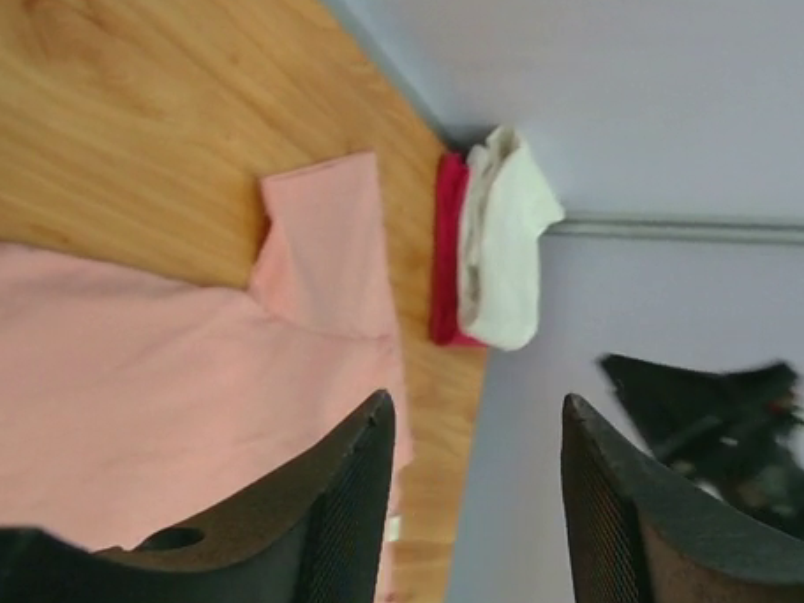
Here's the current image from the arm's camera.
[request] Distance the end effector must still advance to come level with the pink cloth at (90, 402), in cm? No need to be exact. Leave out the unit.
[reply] 14
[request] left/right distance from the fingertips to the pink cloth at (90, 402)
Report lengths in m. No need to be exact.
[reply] left by 0.23
